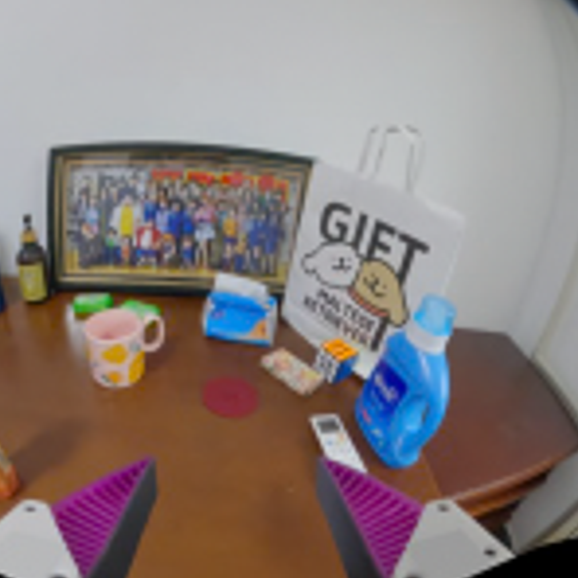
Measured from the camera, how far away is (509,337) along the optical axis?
1.167 m

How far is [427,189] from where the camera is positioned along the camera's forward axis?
2.918ft

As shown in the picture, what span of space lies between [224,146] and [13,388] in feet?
2.058

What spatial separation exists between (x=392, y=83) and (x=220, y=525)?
3.230 ft

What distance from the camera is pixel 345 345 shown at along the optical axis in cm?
62.2

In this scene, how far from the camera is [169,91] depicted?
64.6 cm

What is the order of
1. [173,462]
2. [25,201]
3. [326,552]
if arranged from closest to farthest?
[326,552] < [173,462] < [25,201]

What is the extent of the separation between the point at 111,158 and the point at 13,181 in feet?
0.963

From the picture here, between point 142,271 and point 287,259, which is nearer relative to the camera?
point 142,271

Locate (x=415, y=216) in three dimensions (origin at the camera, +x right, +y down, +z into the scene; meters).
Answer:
(0.203, -0.118, 0.510)

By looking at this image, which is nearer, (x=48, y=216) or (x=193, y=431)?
(x=193, y=431)

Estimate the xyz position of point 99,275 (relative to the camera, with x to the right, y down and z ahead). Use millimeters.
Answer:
(-437, -43, 710)

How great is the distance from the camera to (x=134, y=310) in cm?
64.8

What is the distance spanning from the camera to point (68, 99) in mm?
578

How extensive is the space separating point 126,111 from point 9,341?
56.4 cm

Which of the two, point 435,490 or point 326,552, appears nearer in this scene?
point 326,552

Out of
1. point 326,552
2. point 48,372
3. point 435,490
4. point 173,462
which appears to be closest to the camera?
point 326,552

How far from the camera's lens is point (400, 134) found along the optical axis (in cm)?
80.5

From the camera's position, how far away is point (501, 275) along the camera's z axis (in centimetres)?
108.7

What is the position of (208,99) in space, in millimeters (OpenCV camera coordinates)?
(-163, -440, 678)

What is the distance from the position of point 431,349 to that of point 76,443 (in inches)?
19.68

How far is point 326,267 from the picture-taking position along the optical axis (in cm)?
65.3

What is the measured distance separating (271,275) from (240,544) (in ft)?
2.013
